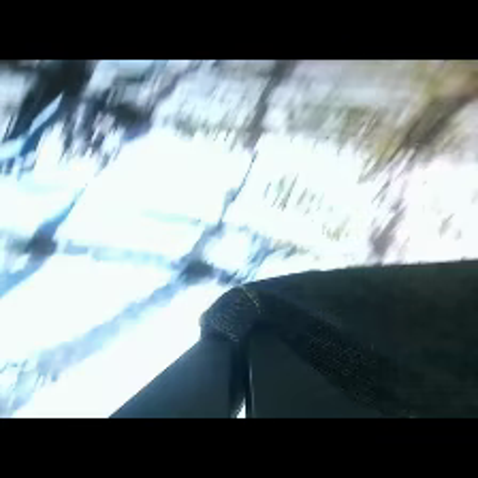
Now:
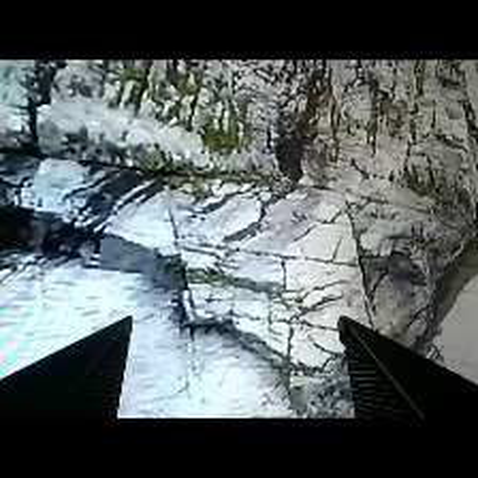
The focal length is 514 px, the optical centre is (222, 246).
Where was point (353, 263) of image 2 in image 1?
out of view
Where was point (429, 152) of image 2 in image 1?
out of view
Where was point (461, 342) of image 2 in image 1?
out of view
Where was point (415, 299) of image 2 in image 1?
out of view
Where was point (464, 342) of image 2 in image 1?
out of view
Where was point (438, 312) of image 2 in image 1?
out of view
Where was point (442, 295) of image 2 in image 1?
out of view
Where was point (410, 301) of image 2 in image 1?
out of view
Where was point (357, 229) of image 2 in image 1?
out of view
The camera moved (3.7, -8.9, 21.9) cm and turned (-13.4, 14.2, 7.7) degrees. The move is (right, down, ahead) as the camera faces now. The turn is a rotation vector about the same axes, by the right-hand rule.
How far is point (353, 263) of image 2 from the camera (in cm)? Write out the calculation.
In image 1: out of view, so can't triangulate
Estimated depth ≈ 33.3 cm
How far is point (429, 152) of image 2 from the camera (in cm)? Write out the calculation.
In image 1: out of view, so can't triangulate
Estimated depth ≈ 34.5 cm
